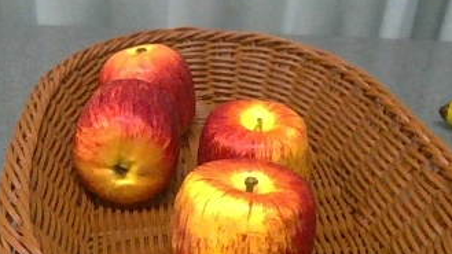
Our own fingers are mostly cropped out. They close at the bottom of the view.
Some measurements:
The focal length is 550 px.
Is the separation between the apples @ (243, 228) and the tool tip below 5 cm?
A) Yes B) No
B

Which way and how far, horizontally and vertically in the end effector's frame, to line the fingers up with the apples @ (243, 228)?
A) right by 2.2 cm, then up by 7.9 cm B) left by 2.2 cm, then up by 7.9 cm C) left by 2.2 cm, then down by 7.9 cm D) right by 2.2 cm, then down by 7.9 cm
D

